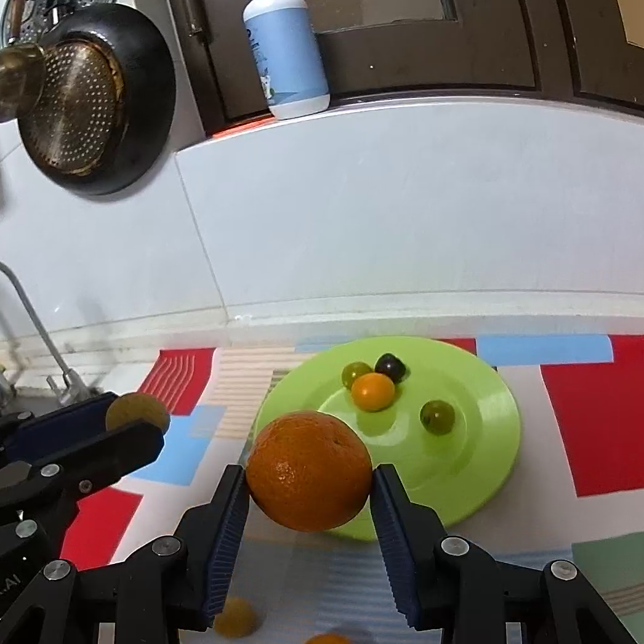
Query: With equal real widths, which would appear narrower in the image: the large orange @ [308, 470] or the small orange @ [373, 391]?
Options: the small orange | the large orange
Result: the small orange
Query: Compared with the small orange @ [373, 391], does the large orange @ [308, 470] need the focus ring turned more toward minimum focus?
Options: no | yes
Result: yes
